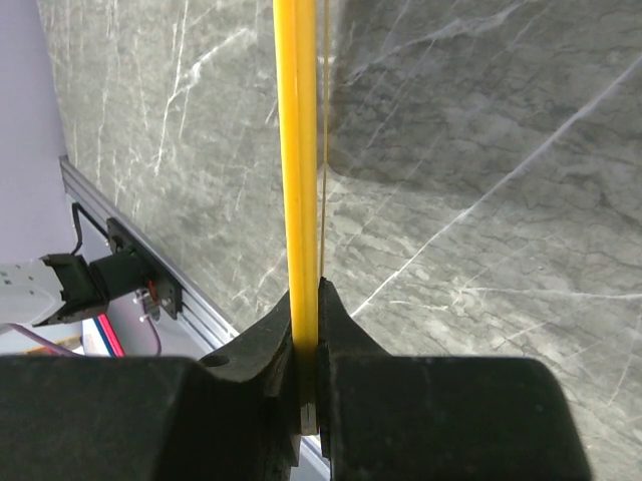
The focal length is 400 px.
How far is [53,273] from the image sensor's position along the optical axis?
0.472m

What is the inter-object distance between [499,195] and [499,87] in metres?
0.056

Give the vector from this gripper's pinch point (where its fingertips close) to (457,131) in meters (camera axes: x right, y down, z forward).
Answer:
(0.077, -0.078, 0.069)

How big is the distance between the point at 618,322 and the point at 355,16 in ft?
0.726

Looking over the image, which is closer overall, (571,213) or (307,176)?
(307,176)

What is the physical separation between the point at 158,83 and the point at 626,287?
429mm

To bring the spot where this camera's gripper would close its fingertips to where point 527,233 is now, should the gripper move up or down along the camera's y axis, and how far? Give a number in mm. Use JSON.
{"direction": "up", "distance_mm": 21}

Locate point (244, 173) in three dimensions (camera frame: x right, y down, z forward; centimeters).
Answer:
(-7.7, -5.9, 35.9)

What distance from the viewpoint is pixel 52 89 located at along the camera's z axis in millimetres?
638

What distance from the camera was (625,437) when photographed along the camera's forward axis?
211 millimetres

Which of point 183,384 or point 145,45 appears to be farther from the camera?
point 145,45

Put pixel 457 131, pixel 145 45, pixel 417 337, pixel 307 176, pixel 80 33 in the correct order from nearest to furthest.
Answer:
pixel 307 176
pixel 457 131
pixel 417 337
pixel 145 45
pixel 80 33

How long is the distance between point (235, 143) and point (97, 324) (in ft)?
2.073

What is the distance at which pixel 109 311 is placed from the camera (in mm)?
782

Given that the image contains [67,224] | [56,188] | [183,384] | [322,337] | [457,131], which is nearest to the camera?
[183,384]

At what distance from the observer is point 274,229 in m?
0.356

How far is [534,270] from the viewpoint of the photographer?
21.4 cm

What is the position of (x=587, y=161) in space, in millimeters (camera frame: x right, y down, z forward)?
(120, -36, 182)

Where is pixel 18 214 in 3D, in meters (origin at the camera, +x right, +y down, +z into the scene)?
(-0.562, -0.043, 0.706)

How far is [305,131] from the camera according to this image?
66mm

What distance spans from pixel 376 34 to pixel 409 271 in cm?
15.1

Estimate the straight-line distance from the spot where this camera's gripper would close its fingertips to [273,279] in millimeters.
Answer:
240

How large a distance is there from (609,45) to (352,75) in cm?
13.6

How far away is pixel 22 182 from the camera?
0.685 meters

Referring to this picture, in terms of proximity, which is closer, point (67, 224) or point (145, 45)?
point (145, 45)

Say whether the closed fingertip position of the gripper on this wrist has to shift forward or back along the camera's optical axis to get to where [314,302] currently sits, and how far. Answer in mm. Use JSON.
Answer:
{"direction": "back", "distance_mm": 57}

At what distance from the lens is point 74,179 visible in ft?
2.282
